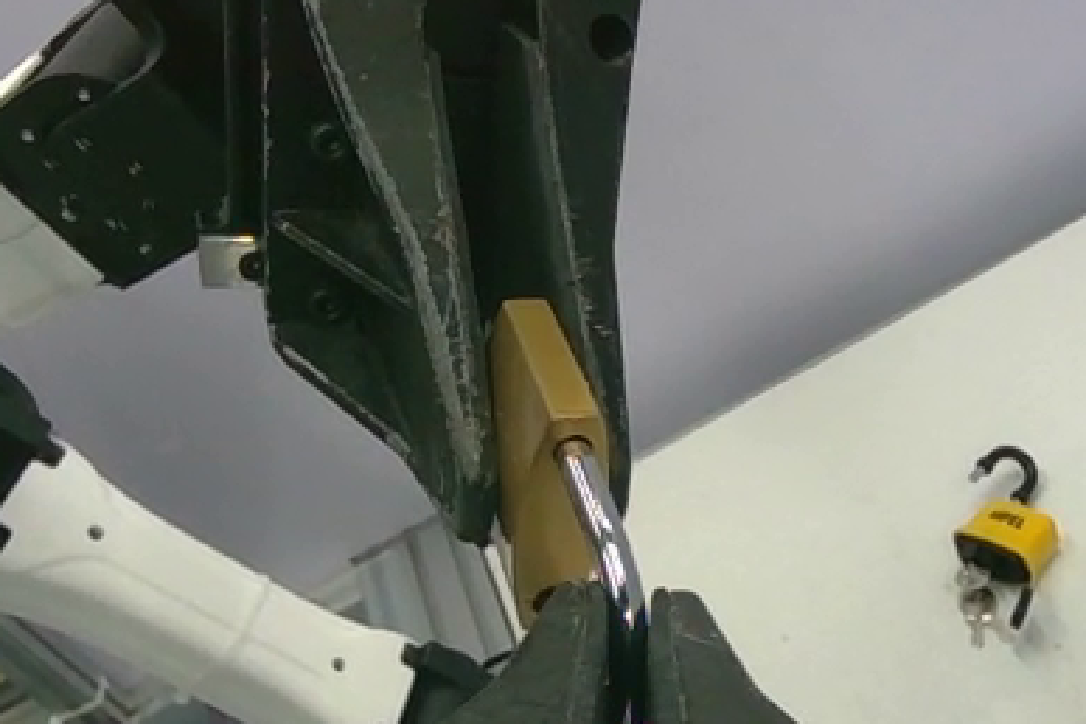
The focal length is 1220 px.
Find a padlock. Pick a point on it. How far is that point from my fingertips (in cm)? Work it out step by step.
Where the fingertips would meet: at (626, 610), depth ≈ 14.9 cm
Padlock: at (1011, 540), depth ≈ 66.1 cm
Forward = object depth − fingertip depth = 66.1 − 14.9 = 51.2 cm
Right of the fingertips ≈ 19.9 cm
Down from the fingertips ≈ 2.5 cm
Distance = √(forward² + right² + down²) = √(51.2² + 19.9² + 2.5²) = 55.0 cm
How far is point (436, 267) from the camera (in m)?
0.18
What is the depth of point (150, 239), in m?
0.33
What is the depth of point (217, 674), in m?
0.53
